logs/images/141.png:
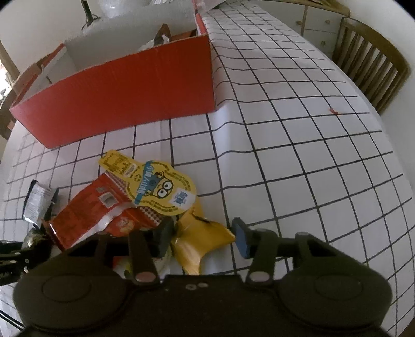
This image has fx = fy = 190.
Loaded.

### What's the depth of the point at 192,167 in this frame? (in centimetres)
About 20.3 cm.

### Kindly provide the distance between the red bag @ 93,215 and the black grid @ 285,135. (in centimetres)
About 22.4 cm.

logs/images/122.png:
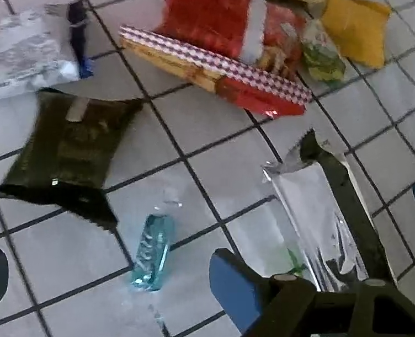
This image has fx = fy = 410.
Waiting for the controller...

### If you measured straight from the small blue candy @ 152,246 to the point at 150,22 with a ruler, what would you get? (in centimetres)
About 14.0 cm.

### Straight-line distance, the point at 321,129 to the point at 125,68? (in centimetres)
About 11.9 cm.

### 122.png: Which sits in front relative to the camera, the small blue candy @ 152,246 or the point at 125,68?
The small blue candy @ 152,246.

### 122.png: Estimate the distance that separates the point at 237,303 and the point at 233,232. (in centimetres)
About 8.5 cm.

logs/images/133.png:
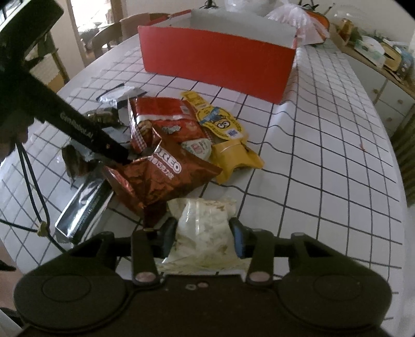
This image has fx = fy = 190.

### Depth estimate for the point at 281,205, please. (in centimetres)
About 20.1 cm.

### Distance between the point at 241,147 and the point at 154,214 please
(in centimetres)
About 11.9 cm.

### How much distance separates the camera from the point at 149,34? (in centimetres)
About 26.7 cm.

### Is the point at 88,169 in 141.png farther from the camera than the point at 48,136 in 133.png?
No.

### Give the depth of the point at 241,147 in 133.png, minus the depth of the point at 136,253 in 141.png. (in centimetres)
14.5 cm.

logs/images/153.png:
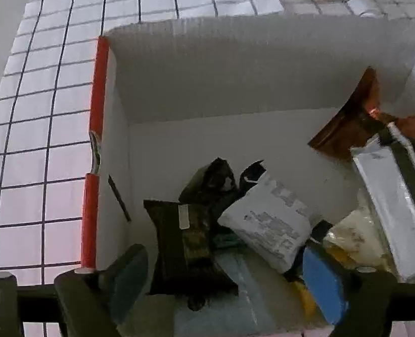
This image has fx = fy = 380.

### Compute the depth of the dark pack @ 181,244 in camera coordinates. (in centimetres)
About 23.0 cm.

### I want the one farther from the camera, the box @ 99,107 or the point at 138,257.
The box @ 99,107.

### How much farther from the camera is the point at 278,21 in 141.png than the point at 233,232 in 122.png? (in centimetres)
18.1 cm.

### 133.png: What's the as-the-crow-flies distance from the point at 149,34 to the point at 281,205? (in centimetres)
About 34.6 cm.

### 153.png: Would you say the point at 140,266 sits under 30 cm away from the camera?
Yes.

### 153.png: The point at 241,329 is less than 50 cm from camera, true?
Yes.

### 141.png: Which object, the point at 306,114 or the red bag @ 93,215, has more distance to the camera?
The point at 306,114.

